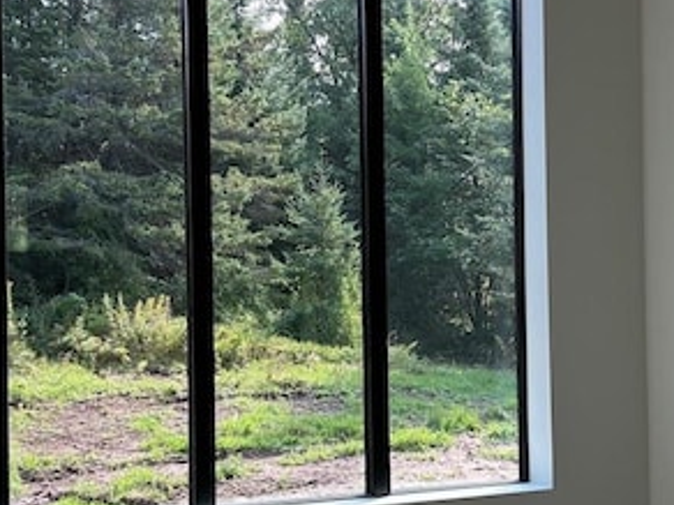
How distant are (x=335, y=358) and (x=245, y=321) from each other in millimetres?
376

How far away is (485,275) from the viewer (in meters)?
4.68

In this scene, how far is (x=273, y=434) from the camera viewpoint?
432cm

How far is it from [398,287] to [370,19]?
100cm

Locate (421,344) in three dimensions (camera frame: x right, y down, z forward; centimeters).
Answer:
(32, 35, 456)

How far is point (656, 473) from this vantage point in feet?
15.4

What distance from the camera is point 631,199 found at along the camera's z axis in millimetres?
4726

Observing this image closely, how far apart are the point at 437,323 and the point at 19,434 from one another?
5.20ft

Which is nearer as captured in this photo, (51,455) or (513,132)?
(51,455)

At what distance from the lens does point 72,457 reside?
405 cm

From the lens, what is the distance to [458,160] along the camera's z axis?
4654 millimetres

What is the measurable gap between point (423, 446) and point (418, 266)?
0.68m

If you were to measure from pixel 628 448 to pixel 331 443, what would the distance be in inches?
47.1

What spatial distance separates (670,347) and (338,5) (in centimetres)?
181

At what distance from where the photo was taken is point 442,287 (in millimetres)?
4599

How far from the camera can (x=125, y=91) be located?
4.15m

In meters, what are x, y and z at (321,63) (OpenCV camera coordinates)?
(-0.05, -0.69, 4.46)

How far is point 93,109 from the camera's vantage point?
4.11 m

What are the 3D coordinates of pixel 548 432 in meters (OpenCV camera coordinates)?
(0.80, 0.69, 4.57)
